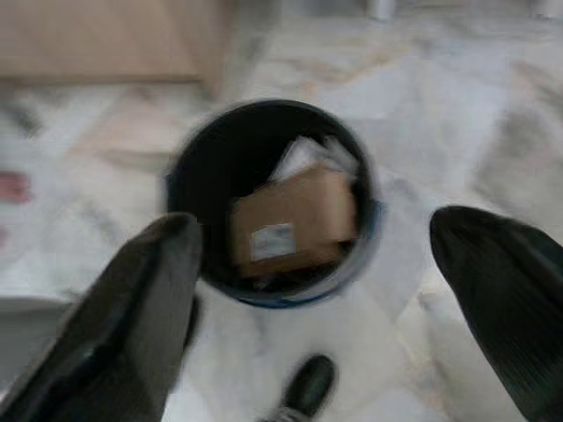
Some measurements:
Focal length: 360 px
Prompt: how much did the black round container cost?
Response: can't tell from the photo

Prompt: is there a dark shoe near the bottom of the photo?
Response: yes, there is

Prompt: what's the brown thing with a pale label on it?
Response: looks like a cardboard box

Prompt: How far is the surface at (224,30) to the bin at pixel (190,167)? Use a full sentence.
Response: The bin at pixel (190,167) lies at a distance from the surface at (224,30) of about 53.4 centimeters.

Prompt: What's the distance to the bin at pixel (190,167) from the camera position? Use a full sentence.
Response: In this image, the depth of the bin at pixel (190,167) is roughly 53.3 centimeters.

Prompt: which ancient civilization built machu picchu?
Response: the inca

